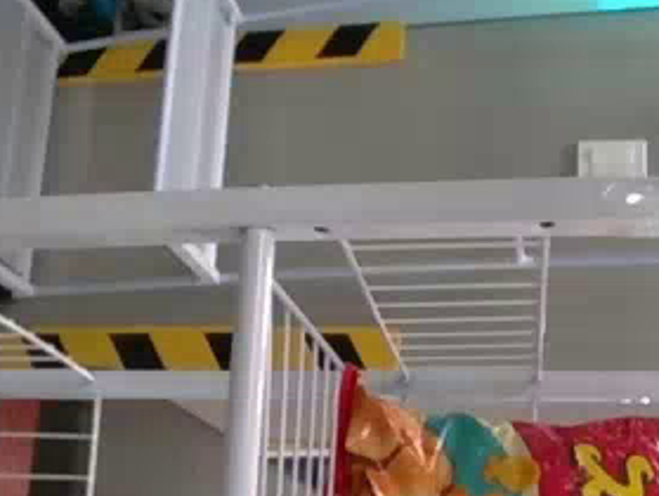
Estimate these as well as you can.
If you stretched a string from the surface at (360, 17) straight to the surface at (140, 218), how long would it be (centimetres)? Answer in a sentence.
The surface at (360, 17) and the surface at (140, 218) are 167.6 cm apart.
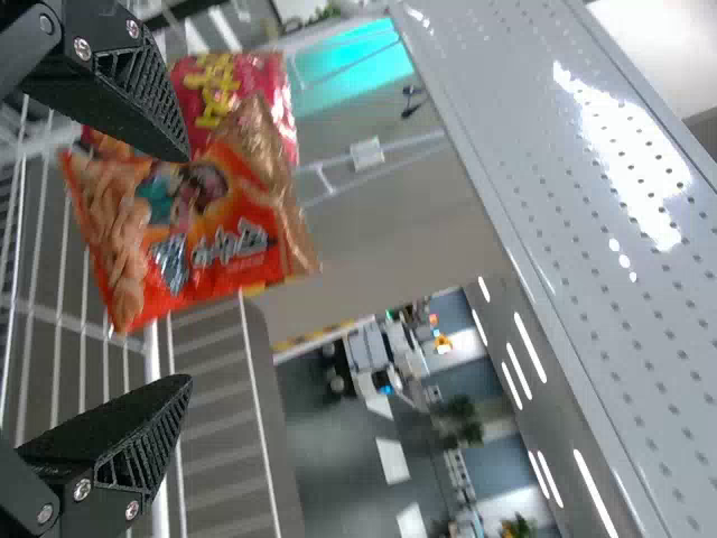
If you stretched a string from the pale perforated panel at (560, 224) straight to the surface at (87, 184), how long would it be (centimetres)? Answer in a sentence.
The pale perforated panel at (560, 224) and the surface at (87, 184) are 40.9 cm apart.
